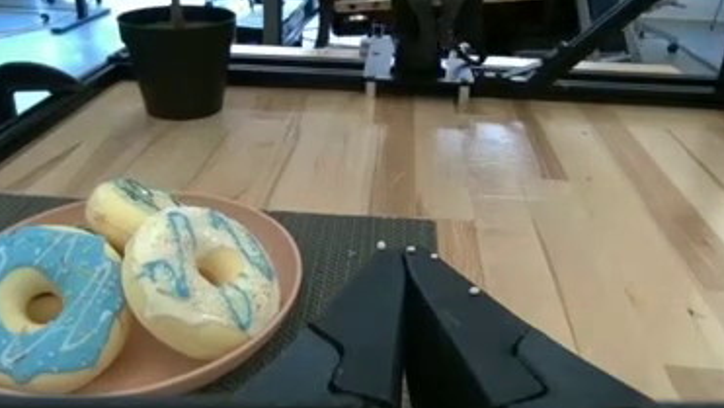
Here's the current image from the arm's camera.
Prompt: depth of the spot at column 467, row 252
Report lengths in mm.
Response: 431 mm

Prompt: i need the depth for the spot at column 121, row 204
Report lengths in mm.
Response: 350 mm

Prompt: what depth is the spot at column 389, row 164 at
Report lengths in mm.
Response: 554 mm

